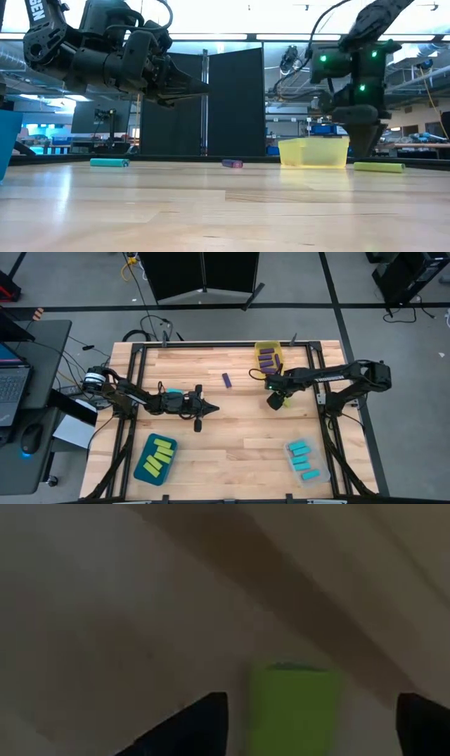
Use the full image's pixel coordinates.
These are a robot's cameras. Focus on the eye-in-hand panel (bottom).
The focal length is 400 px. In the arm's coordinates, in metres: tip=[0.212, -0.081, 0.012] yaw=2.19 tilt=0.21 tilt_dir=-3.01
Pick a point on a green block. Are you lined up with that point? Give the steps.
Green block: at (290, 748)
Spot straight below the gripper: (303, 685)
Gap right in the image ~ -0.004 m
Gap up in the image ~ -0.022 m
Image right, in the arm's axes = (cos(yaw), sin(yaw)) = (cos(2.19), sin(2.19)) = (-0.580, 0.814)
Image up, in the arm's axes = (-sin(yaw), cos(yaw)) = (-0.814, -0.580)
Move = gap right * image right + gap up * image up = -0.004 * (-0.580, 0.814) + (-0.022) * (-0.814, -0.580) = (0.020, 0.010) m
New position = tip + move = (0.212, -0.081) + (0.020, 0.010) = (0.232, -0.071) m
Length of the move = sqrt(0.020**2 + 0.010**2) = 0.022 m
Lined up (within 0.02 m)? 0.022 >= 0.02, so no
